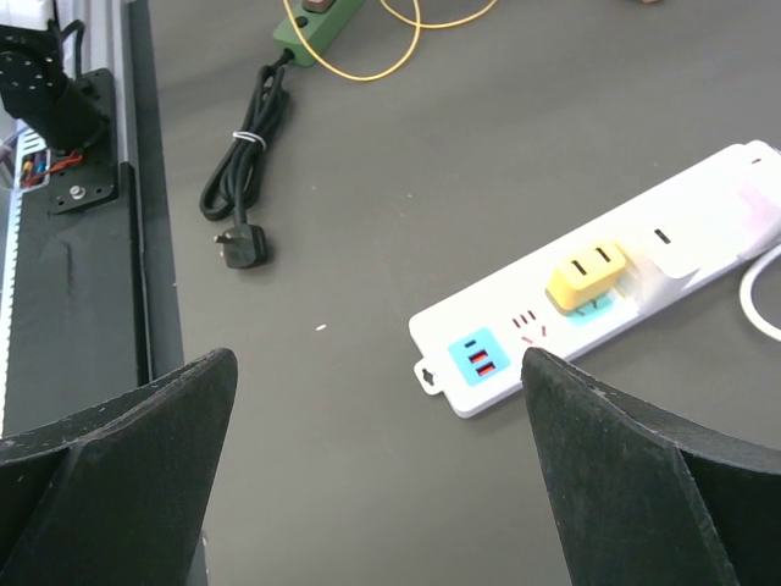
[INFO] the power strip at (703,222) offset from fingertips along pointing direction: 18.3 cm
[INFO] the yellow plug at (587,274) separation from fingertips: 19.9 cm
